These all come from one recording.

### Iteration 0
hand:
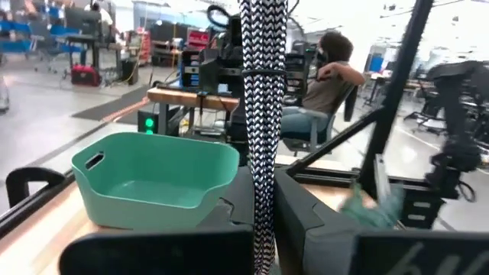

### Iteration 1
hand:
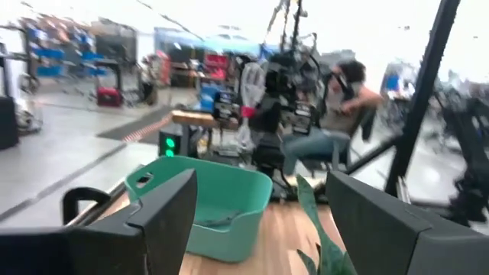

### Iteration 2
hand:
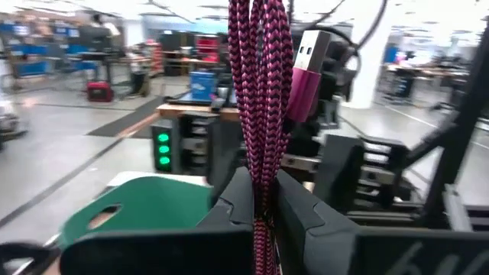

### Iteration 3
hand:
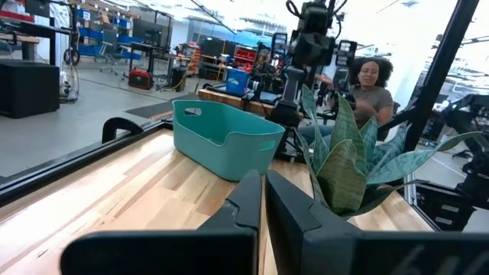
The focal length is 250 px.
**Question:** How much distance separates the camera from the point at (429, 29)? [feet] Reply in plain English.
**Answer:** Looks like 13.8 ft.

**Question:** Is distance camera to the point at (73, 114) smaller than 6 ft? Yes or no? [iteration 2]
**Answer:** no

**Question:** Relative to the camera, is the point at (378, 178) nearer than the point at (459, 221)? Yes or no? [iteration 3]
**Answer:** yes

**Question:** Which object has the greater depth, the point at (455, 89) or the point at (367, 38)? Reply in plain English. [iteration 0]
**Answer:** The point at (367, 38) is deeper.

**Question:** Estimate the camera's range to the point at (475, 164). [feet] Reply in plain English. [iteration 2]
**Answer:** 10.2 ft.

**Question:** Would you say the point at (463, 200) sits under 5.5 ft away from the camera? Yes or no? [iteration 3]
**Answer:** yes

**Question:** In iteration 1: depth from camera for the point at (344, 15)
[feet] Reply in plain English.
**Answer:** About 14.5 ft.

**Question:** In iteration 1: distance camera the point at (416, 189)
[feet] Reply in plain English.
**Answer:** 9.4 ft from the camera.

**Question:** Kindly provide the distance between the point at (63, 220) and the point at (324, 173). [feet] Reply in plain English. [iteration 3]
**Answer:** approx 1.1 ft

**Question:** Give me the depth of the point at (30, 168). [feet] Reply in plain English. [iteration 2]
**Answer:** Its depth is about 8.2 ft.

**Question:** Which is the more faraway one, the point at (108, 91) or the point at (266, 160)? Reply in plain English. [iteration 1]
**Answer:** The point at (108, 91) is deeper.

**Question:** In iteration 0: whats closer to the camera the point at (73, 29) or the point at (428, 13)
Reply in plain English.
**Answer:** The point at (428, 13) is in front.

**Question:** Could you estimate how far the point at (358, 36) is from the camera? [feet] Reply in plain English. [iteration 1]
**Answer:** That's 14.7 ft.

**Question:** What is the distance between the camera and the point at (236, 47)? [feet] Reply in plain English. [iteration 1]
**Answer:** 16.5 ft, roughly.

